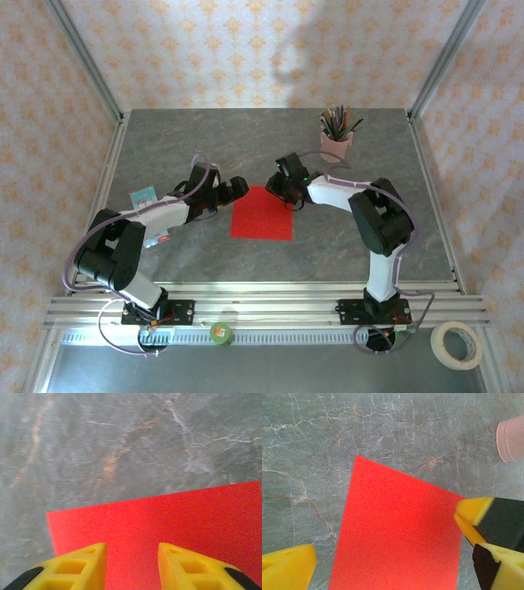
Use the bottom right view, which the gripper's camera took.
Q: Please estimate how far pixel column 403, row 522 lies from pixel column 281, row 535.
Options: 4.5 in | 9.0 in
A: 4.5 in
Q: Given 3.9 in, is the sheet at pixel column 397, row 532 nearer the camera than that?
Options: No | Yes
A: No
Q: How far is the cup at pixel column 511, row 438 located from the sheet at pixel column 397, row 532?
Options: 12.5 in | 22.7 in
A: 12.5 in
